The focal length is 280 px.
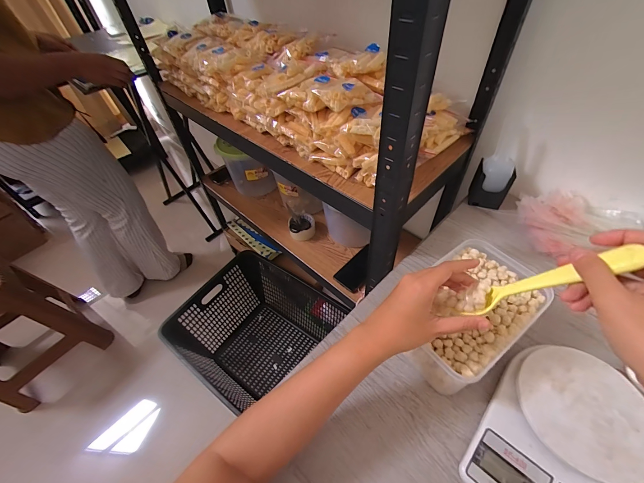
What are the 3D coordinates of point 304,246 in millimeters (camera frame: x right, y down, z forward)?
(-58, 16, 948)

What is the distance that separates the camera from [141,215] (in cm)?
131.2

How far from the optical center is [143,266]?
1.398 meters

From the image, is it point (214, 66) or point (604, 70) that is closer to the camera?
point (604, 70)

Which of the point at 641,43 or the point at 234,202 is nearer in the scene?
the point at 641,43

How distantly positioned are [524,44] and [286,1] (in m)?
0.890

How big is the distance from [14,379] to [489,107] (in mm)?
1723

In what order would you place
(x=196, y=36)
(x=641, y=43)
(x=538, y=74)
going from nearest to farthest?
(x=641, y=43), (x=538, y=74), (x=196, y=36)

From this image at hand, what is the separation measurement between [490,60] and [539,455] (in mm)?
594

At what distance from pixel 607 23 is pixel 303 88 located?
46.3 cm

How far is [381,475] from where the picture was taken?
12.85 inches

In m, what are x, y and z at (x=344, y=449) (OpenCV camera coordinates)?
(0.027, 0.253, 0.343)

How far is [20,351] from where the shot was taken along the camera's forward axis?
50.46 inches

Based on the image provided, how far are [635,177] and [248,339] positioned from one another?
1.315m

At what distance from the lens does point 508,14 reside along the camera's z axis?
450mm

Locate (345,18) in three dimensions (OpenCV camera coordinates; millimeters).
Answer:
(93, -877, 1110)

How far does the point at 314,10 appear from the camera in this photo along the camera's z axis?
1062 mm

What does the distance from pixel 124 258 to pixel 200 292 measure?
1.803 ft

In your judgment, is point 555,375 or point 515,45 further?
point 515,45

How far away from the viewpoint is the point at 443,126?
53.4 cm

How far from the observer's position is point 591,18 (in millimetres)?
410

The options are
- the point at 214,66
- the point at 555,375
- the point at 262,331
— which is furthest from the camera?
the point at 262,331

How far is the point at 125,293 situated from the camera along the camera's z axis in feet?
4.695
